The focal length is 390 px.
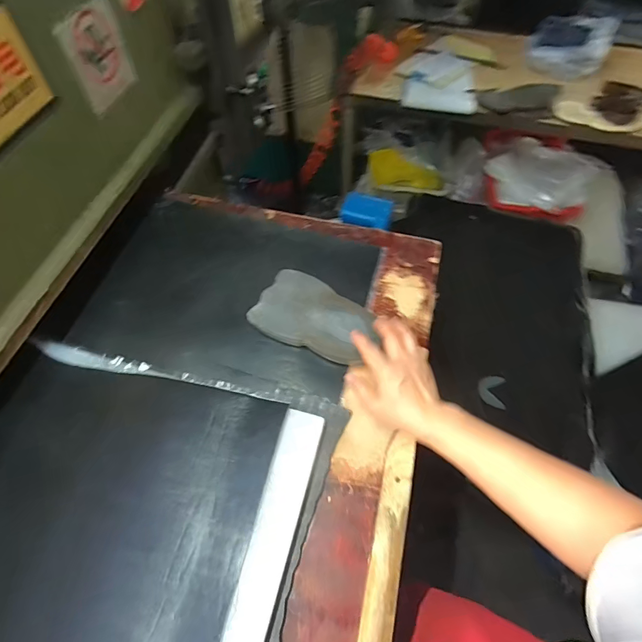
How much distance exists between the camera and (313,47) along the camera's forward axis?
1.25 m

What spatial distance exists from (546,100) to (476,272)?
0.55m

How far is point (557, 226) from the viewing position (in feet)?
3.88

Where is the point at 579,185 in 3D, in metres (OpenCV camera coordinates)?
(0.985, -0.517, 1.485)

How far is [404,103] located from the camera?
1194mm

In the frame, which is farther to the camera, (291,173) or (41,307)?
(291,173)

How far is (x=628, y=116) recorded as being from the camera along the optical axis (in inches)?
45.14

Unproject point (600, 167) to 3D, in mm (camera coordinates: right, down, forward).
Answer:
(1059, -583, 1477)

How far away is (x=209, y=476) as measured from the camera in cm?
44.8

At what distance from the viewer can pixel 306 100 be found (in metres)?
1.38

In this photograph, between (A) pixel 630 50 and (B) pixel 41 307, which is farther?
(A) pixel 630 50

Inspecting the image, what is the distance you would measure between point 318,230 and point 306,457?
38.2 cm

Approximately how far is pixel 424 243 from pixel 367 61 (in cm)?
94.6

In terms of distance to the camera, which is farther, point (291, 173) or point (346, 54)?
point (291, 173)

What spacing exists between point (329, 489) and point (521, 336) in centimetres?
82.4

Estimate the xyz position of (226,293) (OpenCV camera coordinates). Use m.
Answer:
(-0.148, -0.044, 0.609)

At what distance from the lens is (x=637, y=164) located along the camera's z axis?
1454mm

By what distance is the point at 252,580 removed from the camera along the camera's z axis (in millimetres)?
404

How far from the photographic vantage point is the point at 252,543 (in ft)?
1.37

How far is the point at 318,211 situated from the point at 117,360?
4.938 ft

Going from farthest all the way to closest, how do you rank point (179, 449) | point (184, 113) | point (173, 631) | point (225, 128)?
point (225, 128) > point (184, 113) > point (179, 449) > point (173, 631)

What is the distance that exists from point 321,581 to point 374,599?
5.8cm

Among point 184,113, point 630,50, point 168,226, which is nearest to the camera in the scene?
point 168,226
